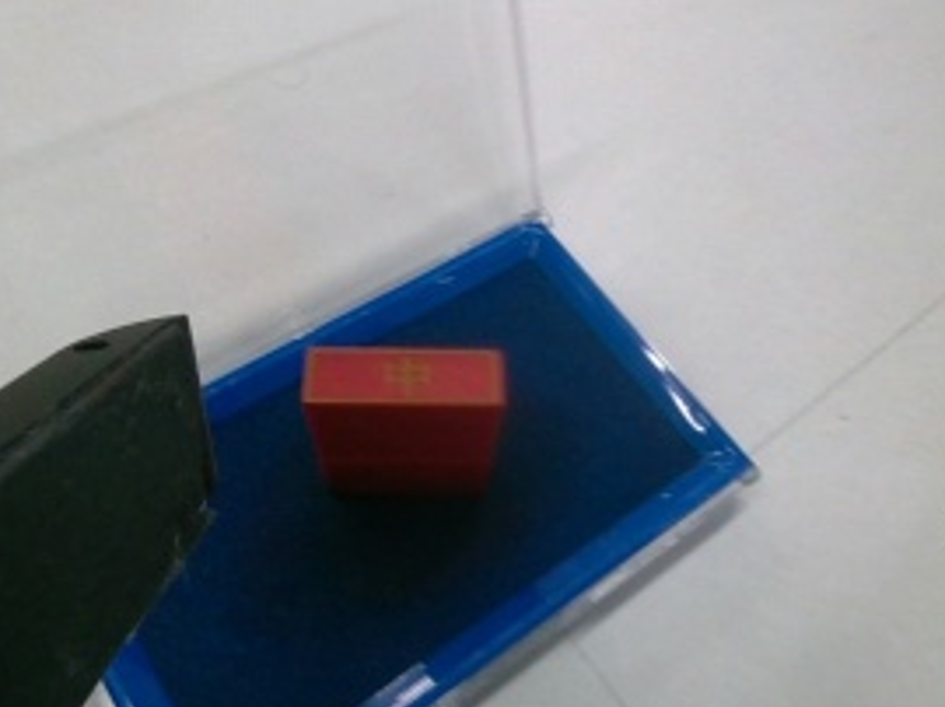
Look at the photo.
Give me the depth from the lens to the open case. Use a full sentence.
The distance from the camera to the open case comes out to 0.171 m.
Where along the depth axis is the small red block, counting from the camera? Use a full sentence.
The small red block has a depth from the camera of 0.130 m.
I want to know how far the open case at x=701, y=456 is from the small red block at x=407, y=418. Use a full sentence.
The distance separating the open case and the small red block is roughly 0.072 m.
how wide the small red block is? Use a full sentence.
For the small red block, the width is 0.033 m.
